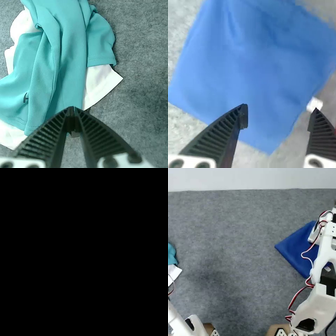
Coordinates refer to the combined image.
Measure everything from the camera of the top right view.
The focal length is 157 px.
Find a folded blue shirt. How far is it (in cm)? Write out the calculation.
Pixel: (259, 63)
Opposite edges: (191, 28), (312, 96)
Size in the image = sqrt((312 - 191)**2 + (96 - 28)**2) = 139 px
True size ~ 16.4 cm
Depth = focal length * true size / size in the image = 157 * 16.4 / 139 = 18.5 cm
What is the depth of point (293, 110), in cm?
20.0
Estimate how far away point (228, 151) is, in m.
0.090
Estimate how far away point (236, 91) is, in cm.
19.8
